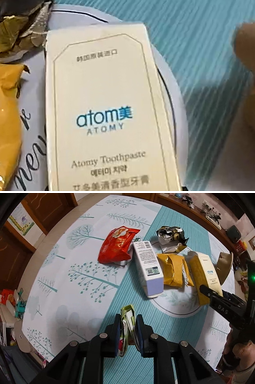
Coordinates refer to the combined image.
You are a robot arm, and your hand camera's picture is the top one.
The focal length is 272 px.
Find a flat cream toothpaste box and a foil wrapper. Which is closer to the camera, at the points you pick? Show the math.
Flat cream toothpaste box: at (111, 145), depth ≈ 10.3 cm
Foil wrapper: at (11, 3), depth ≈ 13.6 cm
Compare the depths: 10.3 < 13.6
Closer: flat cream toothpaste box
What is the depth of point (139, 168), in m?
0.098
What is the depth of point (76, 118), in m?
0.109
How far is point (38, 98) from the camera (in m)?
0.164
